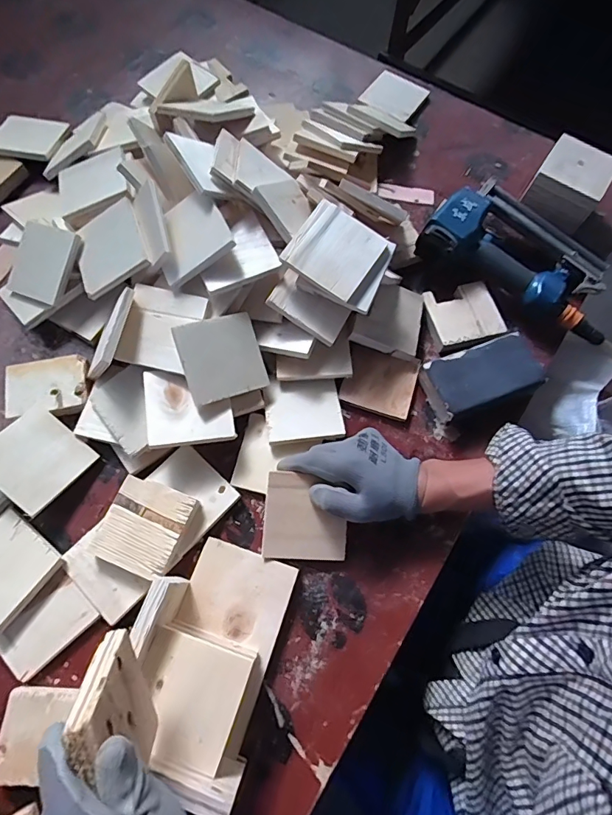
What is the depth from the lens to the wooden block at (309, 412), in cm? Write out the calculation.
Edges: (265, 412), (342, 412)
True size across the line of sight ≈ 9.1 cm
Size in pixels = 342 - 265 = 77 px
Focal length ≈ 460 px
Distance = focal length · true size / size in pixels = 460 · 9.1 / 77 = 54.4 cm
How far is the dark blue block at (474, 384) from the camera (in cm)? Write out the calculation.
Edges: (427, 400), (539, 360)
True size across the line of sight ≈ 14.7 cm
Size in pixels = √((539 - 427)² + (400 - 360)²) = 119 px
Distance = focal length · true size / size in pixels = 460 · 14.7 / 119 = 56.8 cm
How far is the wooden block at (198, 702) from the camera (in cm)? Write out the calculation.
Edges: (200, 638), (156, 768)
True size across the line of sight ≈ 12.4 cm
Size in pixels = √((200 - 156)² + (768 - 638)²) = 137 px
Distance = focal length · true size / size in pixels = 460 · 12.4 / 137 = 41.6 cm
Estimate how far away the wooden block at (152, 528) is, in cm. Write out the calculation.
Edges: (165, 486), (124, 570)
True size across the line of sight ≈ 10.0 cm
Size in pixels = √((165 - 124)² + (570 - 486)²) = 93 px
Distance = focal length · true size / size in pixels = 460 · 10.0 / 93 = 49.5 cm
